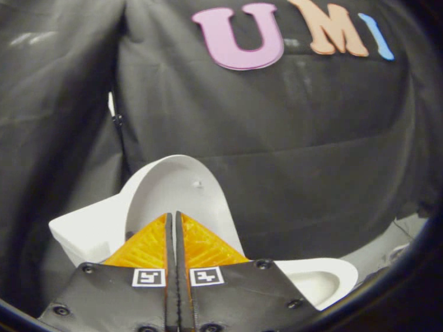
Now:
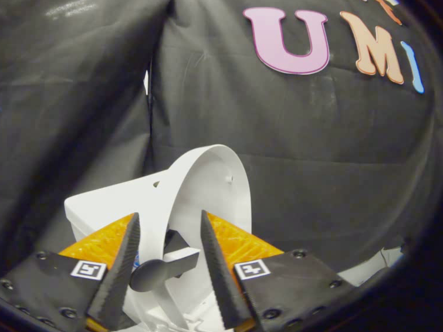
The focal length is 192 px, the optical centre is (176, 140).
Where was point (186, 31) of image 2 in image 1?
[140, 46]
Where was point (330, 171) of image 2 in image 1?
[307, 156]
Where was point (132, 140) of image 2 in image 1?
[106, 161]
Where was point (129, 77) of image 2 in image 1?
[93, 102]
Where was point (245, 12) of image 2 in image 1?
[194, 17]
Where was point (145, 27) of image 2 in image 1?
[99, 51]
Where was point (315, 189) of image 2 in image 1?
[296, 177]
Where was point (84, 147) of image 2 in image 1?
[63, 175]
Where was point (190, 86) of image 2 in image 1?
[152, 100]
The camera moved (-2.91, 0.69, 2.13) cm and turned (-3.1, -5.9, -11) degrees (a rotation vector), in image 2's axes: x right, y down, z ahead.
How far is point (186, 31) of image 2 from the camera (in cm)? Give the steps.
Same point in image 1: (140, 46)
Lens distortion: too large to triangulate
Estimated depth: about 59.3 cm
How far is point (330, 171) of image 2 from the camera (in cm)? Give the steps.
Same point in image 1: (307, 156)
Lens distortion: too large to triangulate
Estimated depth: about 48.2 cm
